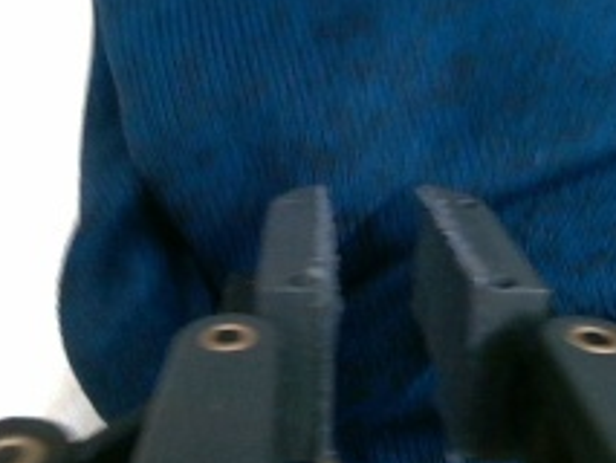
<question>What's the camera depth reading for the spot at pixel 527,146? Roughly is fine. Tell me briefly.</question>
<answer>About 4in.</answer>
<question>Assess if the spot at pixel 241,186 is at a larger distance from the camera than the spot at pixel 469,276.</question>
<answer>Yes.</answer>
<question>The spot at pixel 527,146 is how far from the spot at pixel 120,70? Roughly is fine. Answer in a sentence.</question>
<answer>The distance is about 3in.</answer>
<question>What's the straight distance from the spot at pixel 464,24 over to the spot at pixel 241,186? Roughly is fine. Tell me briefly.</question>
<answer>2in</answer>
<question>The spot at pixel 443,24 is how far from the camera? Roughly is fine. Tell me briefly.</question>
<answer>About 5in from the camera.</answer>
